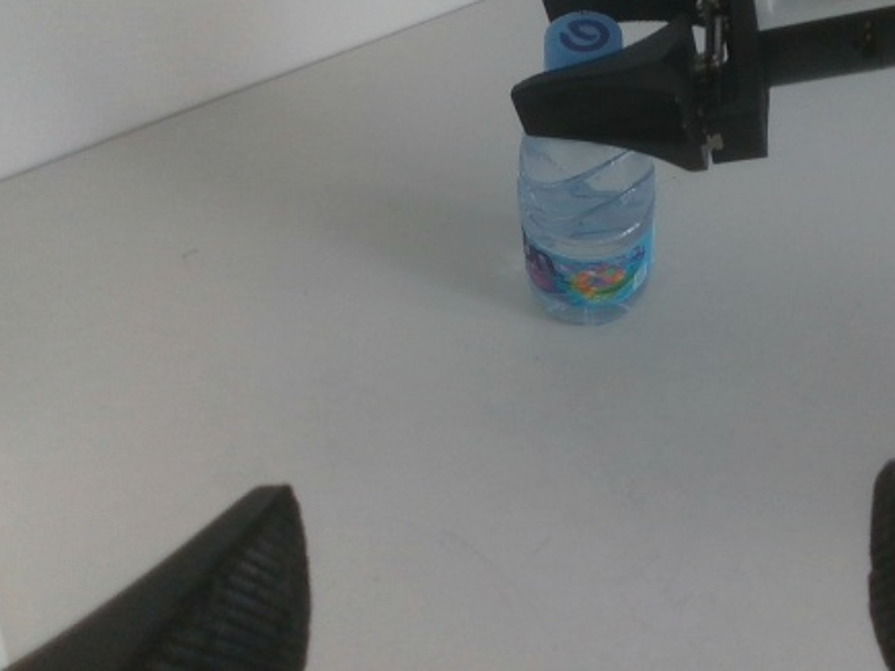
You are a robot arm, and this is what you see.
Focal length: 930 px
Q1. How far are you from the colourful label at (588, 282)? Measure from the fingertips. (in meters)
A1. 0.332 meters

